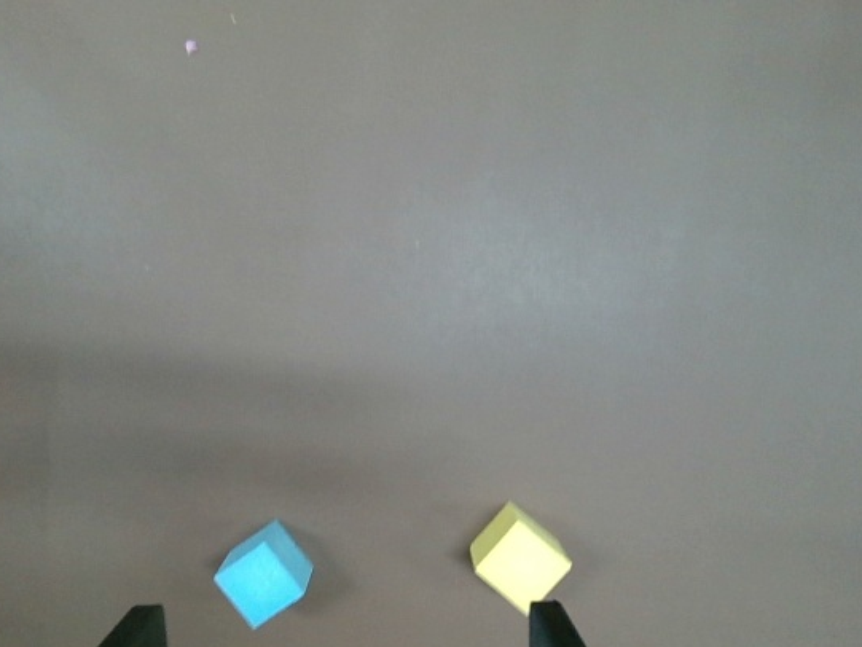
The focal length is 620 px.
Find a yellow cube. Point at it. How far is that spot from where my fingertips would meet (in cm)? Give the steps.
Where the fingertips would meet: pixel (350, 609), depth: about 16.4 cm
Yellow cube: pixel (520, 558), depth: about 53.5 cm
Forward = object depth - fingertip depth = 53.5 - 16.4 = 37.1 cm
Right of the fingertips: about 12.3 cm
Down from the fingertips: about 9.1 cm
Total distance = sqrt(forward^2 + right^2 + down^2) = sqrt(37.1^2 + 12.3^2 + 9.1^2) = 40.1 cm
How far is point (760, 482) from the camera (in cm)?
57.7
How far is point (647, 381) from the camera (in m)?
0.571
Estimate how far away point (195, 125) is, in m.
0.561
